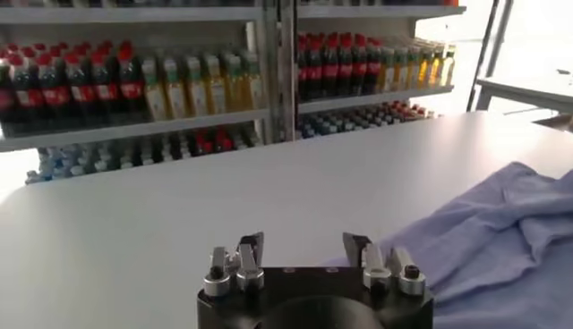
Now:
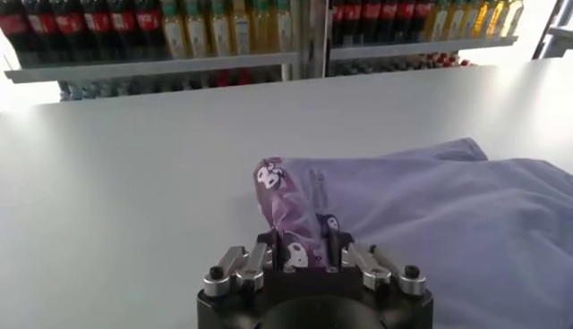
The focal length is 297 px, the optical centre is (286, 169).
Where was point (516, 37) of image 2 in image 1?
[452, 86]
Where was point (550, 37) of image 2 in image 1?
[478, 87]
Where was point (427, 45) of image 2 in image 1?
[381, 95]
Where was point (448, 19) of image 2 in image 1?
[396, 74]
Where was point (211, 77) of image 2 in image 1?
[190, 134]
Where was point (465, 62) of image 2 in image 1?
[415, 106]
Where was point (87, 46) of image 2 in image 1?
[72, 115]
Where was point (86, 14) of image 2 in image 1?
[73, 87]
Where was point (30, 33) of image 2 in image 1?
[17, 106]
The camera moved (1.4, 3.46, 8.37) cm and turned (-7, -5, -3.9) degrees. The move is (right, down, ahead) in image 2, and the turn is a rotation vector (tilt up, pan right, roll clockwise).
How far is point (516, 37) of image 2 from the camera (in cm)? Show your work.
Match in image 1: (452, 86)
Lens distortion: small
Corrected for the turn = (452, 86) rotated by (7, 5, 3.9) degrees = (503, 53)
Shift in y = 53 − 37 = 16 px
Pixels from centre = 53 − 169 = -116 px
Depth = (focal length × move down − pixels from centre × move ahead) ÷ shift = (297 × 3.46 − (-116) × 8.37) ÷ 16 = (1027.62 − (-970.92)) ÷ 16 = 1998.54 ÷ 16 = 124.9 cm
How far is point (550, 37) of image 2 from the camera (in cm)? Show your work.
Match in image 1: (478, 87)
Lens distortion: small
Corrected for the turn = (478, 87) rotated by (7, 5, 3.9) degrees = (534, 55)
Shift in y = 55 − 37 = 18 px
Pixels from centre = 55 − 169 = -114 px
Depth = (focal length × move down − pixels from centre × move ahead) ÷ shift = (297 × 3.46 − (-114) × 8.37) ÷ 18 = (1027.62 − (-954.18)) ÷ 18 = 1981.8 ÷ 18 = 110.1 cm
